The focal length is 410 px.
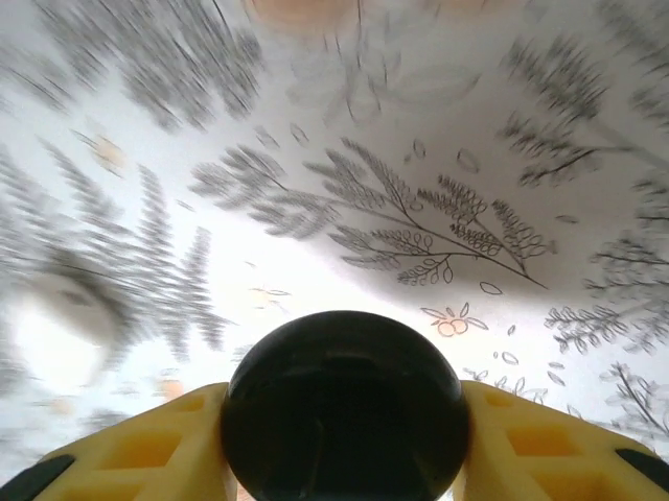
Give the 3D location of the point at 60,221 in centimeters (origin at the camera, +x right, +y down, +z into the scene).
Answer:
(-10.9, -1.1, 15.9)

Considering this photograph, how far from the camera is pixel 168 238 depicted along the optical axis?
5.74 inches

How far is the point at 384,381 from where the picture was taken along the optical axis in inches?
2.78

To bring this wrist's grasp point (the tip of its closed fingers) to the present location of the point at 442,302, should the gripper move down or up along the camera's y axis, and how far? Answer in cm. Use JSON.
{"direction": "up", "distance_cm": 2.0}

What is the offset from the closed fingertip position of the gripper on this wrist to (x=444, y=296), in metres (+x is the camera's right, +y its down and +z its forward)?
(0.031, -0.022, 0.029)

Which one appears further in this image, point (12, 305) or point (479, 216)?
point (12, 305)

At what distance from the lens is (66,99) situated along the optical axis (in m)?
0.139

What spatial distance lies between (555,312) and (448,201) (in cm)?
4.3

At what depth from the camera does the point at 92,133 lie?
140mm

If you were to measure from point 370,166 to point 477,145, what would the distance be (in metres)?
0.029

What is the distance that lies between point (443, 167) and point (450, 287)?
3.5 cm

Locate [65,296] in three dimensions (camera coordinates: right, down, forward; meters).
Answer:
(-0.104, 0.018, 0.154)

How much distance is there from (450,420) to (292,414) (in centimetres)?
2.8

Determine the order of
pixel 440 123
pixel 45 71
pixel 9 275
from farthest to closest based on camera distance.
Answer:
pixel 9 275
pixel 45 71
pixel 440 123

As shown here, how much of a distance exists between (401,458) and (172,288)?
112 mm

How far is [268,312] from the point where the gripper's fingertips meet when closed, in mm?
58

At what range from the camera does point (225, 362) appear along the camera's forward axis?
158mm

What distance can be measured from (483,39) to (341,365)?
8.3 cm

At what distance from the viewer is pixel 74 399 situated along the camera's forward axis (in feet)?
0.648

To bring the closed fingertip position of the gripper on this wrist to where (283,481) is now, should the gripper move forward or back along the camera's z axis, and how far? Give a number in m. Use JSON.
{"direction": "back", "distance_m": 0.019}

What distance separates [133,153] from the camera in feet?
0.453

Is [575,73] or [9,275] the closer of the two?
[575,73]

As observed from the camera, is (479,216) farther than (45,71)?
No

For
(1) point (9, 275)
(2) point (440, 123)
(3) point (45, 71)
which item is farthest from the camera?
(1) point (9, 275)

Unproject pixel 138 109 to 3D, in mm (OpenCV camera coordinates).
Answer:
(-65, -46, 131)

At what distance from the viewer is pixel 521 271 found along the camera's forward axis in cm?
11.3

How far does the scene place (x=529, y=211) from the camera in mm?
107
